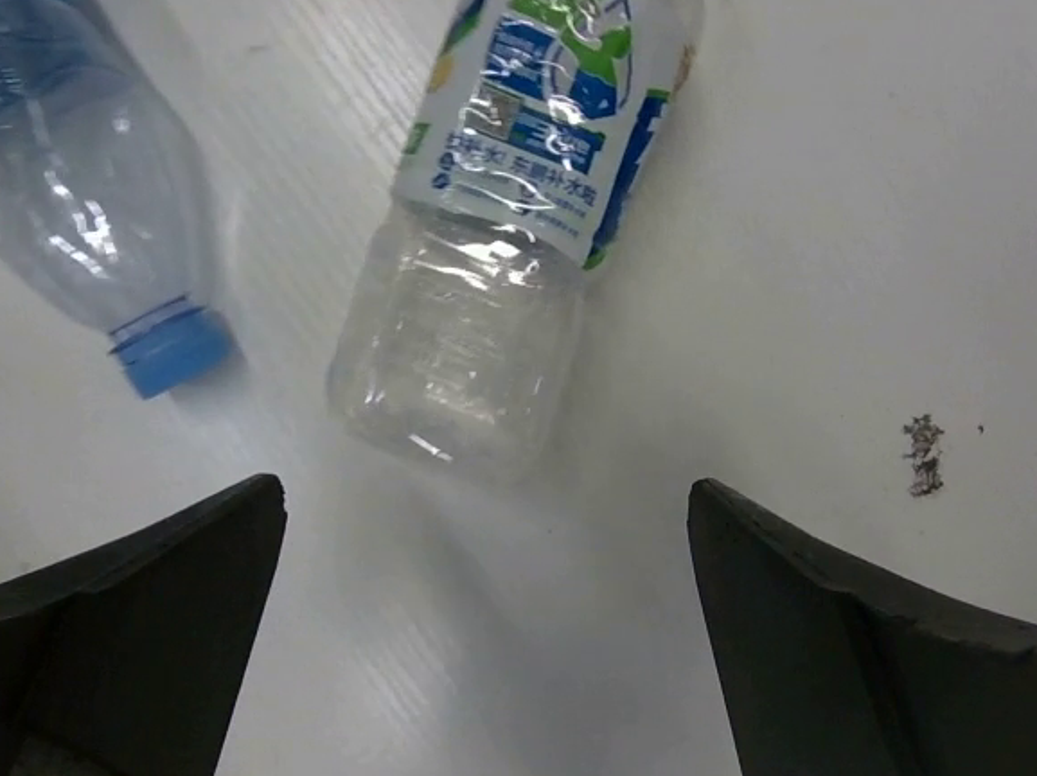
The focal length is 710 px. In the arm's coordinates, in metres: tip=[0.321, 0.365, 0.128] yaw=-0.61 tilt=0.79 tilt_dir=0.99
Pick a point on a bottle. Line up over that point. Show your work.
Bottle: at (72, 160)
Spot straight below the gripper: (498, 447)
Gap right in the picture ≈ -0.137 m
Gap up in the picture ≈ 0.090 m
Picture right, in the arm's axes = (cos(yaw), sin(yaw)) = (cos(-0.61), sin(-0.61)) = (0.820, -0.573)
Picture up, in the arm's axes = (-sin(yaw), cos(yaw)) = (0.573, 0.820)
Move = gap right × picture right + gap up × picture up = -0.137 × (0.820, -0.573) + 0.090 × (0.573, 0.820) = (-0.061, 0.152) m
Target = tip + move = (0.321, 0.365) + (-0.061, 0.152) = (0.260, 0.517) m
Length of the move = √((-0.061)² + 0.152²) = 0.164 m
Lined up already (within 0.02 m)? 0.164 ≥ 0.02, so no
